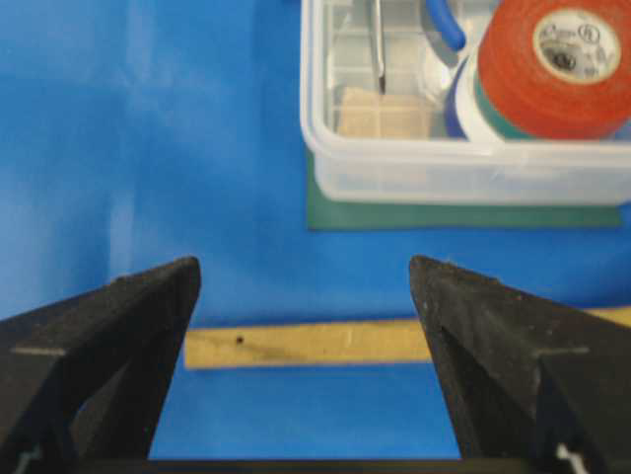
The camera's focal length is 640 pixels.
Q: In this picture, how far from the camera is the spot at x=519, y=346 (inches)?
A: 3.6 in, roughly.
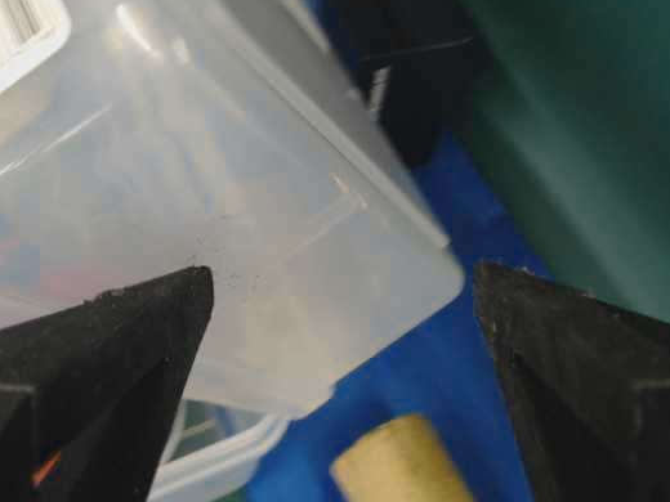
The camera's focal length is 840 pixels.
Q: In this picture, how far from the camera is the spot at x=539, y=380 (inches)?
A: 5.0 in, roughly.
